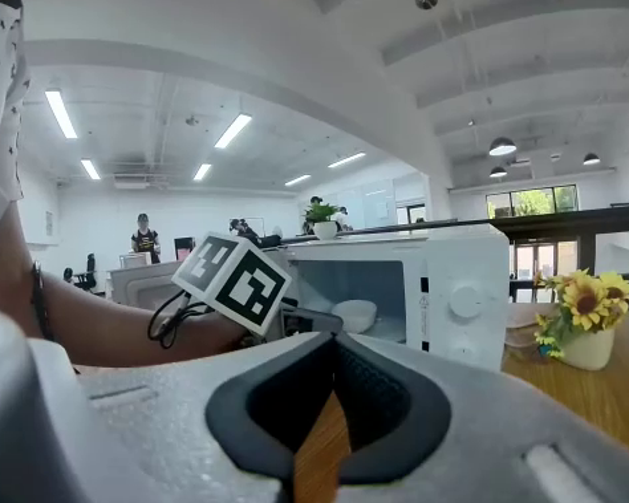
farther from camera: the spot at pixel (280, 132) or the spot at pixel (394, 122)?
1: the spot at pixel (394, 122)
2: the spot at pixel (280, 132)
2
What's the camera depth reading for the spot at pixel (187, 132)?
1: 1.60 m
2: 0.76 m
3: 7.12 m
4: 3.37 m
4
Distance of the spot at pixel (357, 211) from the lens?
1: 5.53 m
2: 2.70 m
1
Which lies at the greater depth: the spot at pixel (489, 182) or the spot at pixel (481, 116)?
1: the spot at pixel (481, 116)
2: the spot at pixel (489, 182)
2
